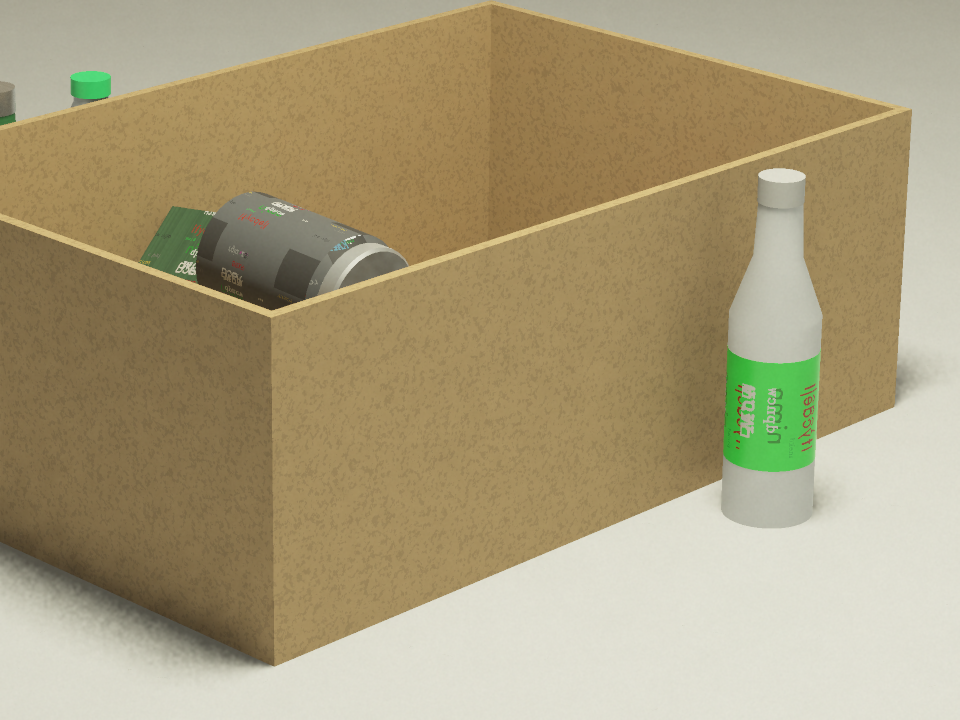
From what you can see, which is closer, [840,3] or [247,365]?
[247,365]

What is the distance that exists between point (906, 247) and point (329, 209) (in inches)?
20.07

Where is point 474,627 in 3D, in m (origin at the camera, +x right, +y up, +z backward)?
(-0.003, -0.163, -2.103)

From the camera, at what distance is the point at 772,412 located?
2221mm

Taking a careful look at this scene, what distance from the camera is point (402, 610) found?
6.956 ft

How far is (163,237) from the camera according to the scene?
7.909 ft

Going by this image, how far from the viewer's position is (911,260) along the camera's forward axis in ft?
9.03

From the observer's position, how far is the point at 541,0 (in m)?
3.49

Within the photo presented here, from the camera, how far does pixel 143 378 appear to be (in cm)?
206.7

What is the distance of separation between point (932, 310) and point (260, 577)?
789mm

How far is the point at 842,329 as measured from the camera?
93.85 inches

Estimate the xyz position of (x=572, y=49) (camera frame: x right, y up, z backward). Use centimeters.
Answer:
(6.9, 23.1, -257.7)

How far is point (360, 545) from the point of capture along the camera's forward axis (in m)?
2.08

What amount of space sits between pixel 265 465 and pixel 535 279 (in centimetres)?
23.0

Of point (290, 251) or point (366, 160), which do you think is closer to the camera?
point (290, 251)

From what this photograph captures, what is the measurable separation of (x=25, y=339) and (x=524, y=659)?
0.37 m

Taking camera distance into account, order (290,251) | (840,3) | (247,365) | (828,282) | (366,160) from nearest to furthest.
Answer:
(247,365) → (290,251) → (828,282) → (366,160) → (840,3)
